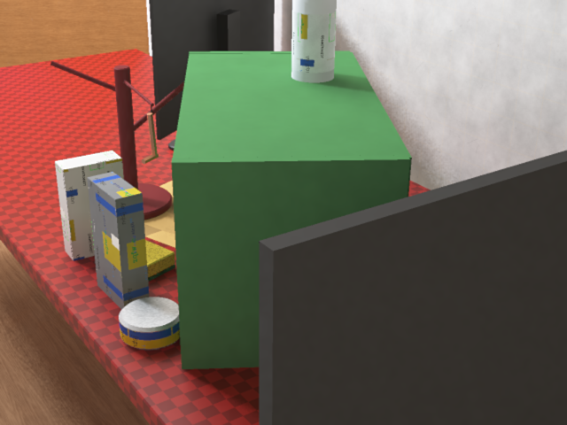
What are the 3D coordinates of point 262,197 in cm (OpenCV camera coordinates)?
(-2.4, -1.7, 94.9)

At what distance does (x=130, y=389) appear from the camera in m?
1.02

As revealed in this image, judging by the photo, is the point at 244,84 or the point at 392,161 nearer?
the point at 392,161

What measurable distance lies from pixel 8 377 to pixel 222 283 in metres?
1.25

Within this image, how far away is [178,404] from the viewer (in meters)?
0.98

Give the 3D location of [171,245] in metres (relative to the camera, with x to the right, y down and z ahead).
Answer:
(-0.184, 0.055, 1.350)

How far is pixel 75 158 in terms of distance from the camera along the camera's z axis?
1.27 m

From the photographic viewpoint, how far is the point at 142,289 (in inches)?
45.89

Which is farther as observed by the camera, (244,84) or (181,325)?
(244,84)

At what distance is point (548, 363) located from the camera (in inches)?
36.22

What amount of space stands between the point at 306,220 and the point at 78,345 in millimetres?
1370

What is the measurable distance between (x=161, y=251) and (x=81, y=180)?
16.2cm

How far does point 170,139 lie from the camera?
181.0 centimetres

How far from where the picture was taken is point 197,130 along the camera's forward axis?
102.3cm

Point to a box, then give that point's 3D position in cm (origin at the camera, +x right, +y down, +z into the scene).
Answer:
[119, 238], at (-22.2, 3.5, 111.3)

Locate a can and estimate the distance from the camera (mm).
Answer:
[150,323], 1074 mm

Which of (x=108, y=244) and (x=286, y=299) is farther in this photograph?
(x=108, y=244)

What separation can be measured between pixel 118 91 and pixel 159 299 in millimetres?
431

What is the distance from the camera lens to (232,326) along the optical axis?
1.02 meters
